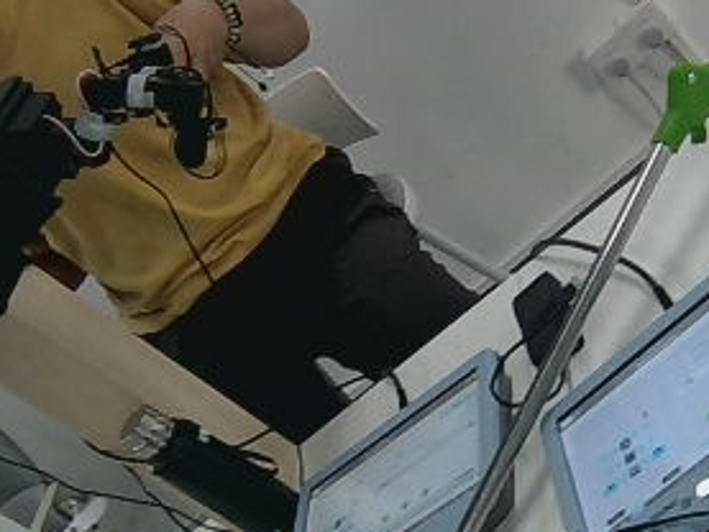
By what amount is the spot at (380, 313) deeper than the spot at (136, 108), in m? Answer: 0.33
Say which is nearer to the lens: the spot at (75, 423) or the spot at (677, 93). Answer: spot at (677, 93)
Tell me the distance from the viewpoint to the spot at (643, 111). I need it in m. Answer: 2.50
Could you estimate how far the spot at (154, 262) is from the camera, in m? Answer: 1.62
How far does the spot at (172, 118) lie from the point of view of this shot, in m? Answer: 1.24
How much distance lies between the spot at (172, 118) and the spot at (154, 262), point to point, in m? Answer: 0.42
